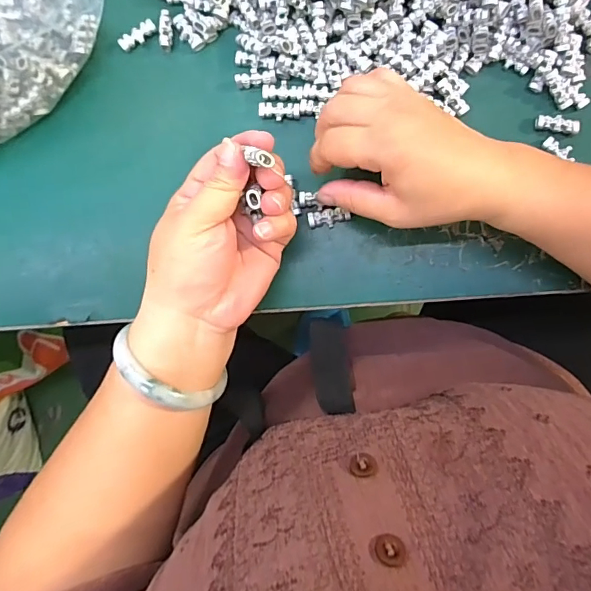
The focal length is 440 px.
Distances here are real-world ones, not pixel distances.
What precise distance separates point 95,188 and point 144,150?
0.142 feet

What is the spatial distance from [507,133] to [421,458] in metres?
0.23

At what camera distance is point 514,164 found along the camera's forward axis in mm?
233

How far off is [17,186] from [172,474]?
9.02 inches

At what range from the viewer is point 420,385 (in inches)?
12.80

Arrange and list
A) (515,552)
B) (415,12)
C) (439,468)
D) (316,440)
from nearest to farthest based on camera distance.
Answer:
1. (515,552)
2. (439,468)
3. (316,440)
4. (415,12)

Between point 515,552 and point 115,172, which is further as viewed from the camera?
point 115,172

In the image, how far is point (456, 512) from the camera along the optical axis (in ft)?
0.68

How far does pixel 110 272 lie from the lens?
326 mm

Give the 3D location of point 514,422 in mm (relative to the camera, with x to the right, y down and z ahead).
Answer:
(111, 60, 226)

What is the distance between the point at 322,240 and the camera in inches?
12.27

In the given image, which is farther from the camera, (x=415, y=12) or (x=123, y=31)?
(x=123, y=31)

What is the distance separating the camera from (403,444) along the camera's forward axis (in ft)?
0.77

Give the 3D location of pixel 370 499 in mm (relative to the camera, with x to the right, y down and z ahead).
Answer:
(36, 87, 217)

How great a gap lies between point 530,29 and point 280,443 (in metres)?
0.32

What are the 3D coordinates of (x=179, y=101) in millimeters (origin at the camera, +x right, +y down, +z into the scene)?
(-86, -149, 324)

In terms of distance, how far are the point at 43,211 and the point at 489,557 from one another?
0.34 m

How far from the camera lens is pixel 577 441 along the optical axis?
207 mm

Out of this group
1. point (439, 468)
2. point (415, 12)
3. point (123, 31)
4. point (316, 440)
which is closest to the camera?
point (439, 468)

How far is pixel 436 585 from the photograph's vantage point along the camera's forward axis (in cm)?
19.4

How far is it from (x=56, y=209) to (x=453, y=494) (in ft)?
1.02

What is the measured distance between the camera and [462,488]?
21.2cm
